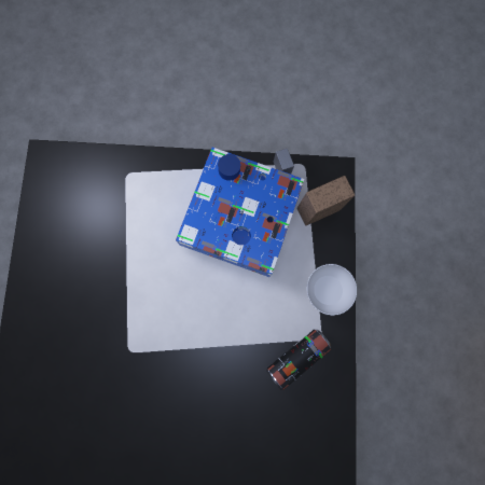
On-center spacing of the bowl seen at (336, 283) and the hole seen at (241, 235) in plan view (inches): 8.5
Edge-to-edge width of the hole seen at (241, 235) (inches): 1.5
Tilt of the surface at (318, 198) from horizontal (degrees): 1
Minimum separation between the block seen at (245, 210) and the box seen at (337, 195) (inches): 0.3
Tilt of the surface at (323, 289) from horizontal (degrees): 0
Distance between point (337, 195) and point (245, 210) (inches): 7.5
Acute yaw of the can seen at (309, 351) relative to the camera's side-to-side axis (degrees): 38
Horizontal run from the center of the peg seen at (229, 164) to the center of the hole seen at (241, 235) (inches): 5.6
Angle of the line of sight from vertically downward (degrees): 9
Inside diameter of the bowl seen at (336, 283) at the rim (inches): 4.0
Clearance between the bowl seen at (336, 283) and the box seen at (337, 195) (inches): 3.8
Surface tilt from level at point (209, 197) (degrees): 0
